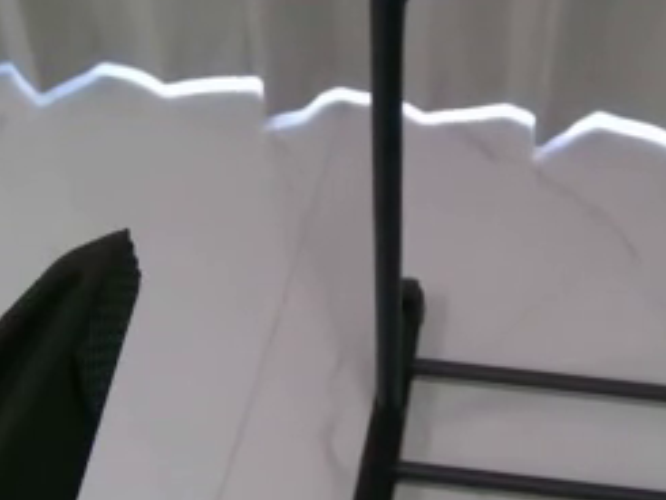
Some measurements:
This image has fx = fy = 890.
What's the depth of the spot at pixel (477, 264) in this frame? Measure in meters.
1.136m
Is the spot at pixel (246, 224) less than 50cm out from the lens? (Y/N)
N
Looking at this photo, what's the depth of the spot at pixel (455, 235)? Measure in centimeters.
118.4cm
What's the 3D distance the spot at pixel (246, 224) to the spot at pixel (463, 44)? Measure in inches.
17.0in
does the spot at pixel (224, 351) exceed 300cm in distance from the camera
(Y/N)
N
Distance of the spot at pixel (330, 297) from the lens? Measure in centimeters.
109.8cm
